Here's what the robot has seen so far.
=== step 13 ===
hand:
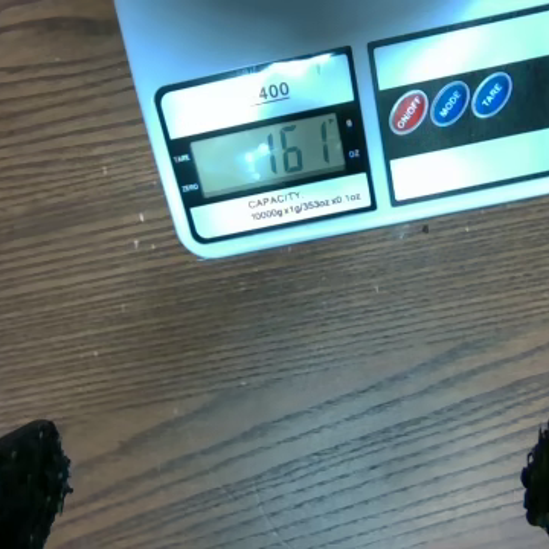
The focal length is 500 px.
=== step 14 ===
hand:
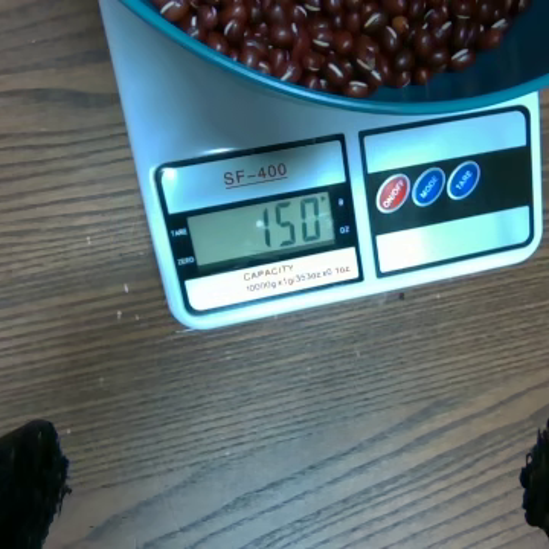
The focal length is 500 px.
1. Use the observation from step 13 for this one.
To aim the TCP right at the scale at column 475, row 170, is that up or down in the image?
Up.
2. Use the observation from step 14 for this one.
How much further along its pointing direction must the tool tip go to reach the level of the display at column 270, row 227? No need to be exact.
About 4 inches.
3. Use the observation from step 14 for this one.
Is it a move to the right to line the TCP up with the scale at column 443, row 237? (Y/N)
Y.
